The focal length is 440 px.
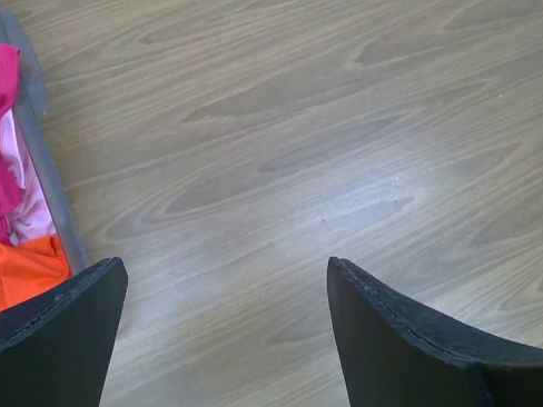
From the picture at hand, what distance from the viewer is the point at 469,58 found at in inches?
18.79

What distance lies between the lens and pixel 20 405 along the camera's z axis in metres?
0.08

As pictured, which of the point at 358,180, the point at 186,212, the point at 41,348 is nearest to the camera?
the point at 41,348

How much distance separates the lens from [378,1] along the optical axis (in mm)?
477

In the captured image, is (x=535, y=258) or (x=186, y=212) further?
(x=535, y=258)

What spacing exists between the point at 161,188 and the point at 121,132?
6.6cm

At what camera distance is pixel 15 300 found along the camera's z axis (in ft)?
1.05

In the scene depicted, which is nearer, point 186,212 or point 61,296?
point 61,296

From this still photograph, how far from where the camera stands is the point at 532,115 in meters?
0.47

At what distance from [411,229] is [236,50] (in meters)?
0.25

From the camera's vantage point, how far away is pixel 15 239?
342 mm

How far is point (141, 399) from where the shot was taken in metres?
0.35

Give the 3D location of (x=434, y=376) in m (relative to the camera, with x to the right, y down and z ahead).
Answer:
(0.026, 0.028, 0.070)

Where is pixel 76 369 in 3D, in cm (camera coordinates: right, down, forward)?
(-4.8, 4.1, 10.3)

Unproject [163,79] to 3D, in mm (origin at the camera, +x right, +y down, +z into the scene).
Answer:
(-106, -121, 421)

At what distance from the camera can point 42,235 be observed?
1.114 feet

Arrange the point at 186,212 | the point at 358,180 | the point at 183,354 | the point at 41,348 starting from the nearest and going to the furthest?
the point at 41,348
the point at 183,354
the point at 186,212
the point at 358,180

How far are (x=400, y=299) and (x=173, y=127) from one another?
1.134 feet

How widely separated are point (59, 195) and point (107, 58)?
7.10 inches

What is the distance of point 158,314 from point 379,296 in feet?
1.00

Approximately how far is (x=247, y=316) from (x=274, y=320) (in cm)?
2.4

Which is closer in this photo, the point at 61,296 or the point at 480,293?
the point at 61,296

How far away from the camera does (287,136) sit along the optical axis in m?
0.43
